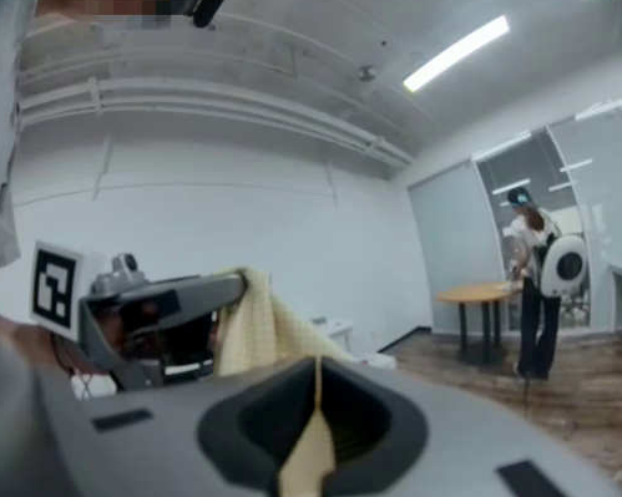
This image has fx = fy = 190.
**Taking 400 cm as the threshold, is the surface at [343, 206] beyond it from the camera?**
no

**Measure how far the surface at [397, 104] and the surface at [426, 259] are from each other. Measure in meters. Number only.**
2.525

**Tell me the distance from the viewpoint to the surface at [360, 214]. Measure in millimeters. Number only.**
2536

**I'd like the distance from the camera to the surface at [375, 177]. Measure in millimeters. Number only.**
2979

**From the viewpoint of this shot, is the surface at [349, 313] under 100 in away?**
yes

